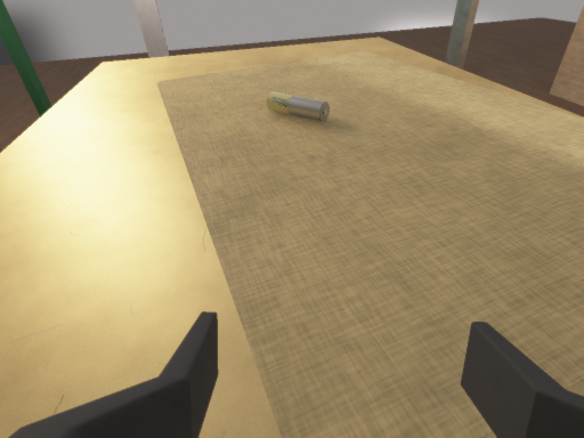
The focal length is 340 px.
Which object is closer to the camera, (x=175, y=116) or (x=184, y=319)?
(x=184, y=319)

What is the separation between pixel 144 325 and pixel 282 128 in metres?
0.22

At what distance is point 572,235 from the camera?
0.18 metres

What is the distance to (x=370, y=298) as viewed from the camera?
0.15m

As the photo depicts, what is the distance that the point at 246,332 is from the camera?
14.2 cm

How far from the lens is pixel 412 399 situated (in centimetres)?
11.7

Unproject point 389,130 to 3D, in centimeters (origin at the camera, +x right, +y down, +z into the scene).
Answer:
(8.6, -7.8, 30.2)

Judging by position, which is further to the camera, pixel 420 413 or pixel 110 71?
pixel 110 71

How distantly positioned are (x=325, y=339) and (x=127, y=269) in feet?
0.35

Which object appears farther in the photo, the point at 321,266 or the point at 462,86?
the point at 462,86

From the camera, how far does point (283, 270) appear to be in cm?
17.0

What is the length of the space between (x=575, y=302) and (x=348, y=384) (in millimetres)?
106

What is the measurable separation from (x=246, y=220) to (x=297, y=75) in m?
0.33

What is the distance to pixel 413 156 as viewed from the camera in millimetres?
260

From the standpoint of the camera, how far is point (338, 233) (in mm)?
191

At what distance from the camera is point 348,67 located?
0.49m

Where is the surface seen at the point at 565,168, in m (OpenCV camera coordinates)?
(0.189, -0.035, 0.236)

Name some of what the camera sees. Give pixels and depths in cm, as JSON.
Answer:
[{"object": "battery", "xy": [298, 106], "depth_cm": 32.7}]
